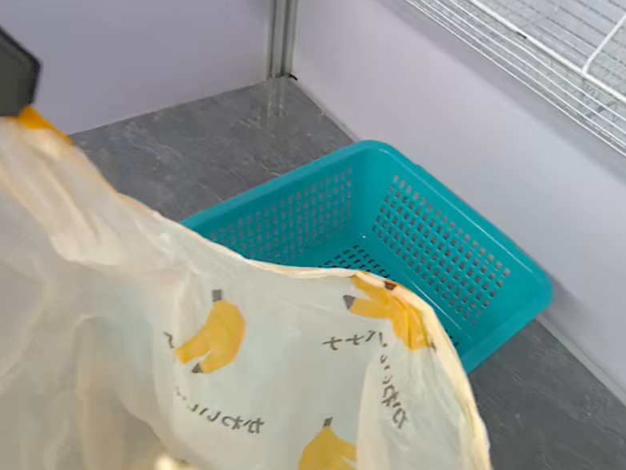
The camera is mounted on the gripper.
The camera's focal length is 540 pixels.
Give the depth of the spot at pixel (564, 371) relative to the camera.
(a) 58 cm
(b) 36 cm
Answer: a
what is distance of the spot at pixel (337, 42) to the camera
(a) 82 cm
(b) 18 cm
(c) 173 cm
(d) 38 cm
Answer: a
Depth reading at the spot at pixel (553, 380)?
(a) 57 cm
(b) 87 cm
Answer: a
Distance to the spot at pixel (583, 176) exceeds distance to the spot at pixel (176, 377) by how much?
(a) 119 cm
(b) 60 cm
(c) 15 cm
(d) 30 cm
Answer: d
